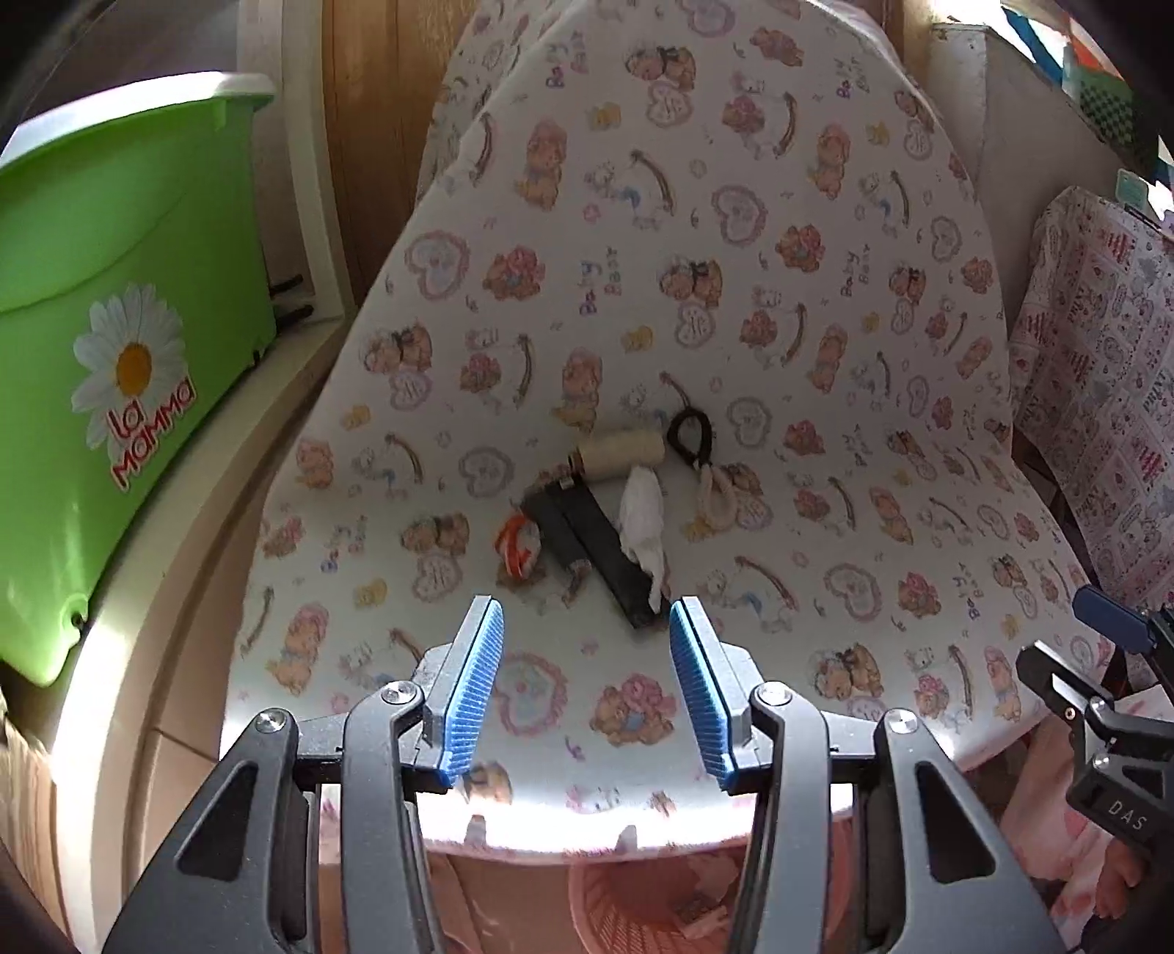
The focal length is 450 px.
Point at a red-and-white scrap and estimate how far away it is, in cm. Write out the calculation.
Position in the image: (518, 547)
Endpoints: (504, 573), (530, 521)
Span in the image = sqrt((530 - 504)**2 + (573 - 521)**2) = 58 px
Actual span ~ 2.7 cm
Depth = focal length * actual span / span in the image = 450 * 2.7 / 58 = 20.9 cm
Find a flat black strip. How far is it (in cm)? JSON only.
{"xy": [599, 547], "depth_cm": 21.5}
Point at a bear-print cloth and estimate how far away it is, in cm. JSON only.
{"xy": [734, 353], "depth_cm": 25.7}
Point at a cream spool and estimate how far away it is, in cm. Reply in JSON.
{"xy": [621, 454], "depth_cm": 24.5}
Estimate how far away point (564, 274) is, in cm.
22.5
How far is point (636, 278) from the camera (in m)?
0.229
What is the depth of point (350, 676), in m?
0.167
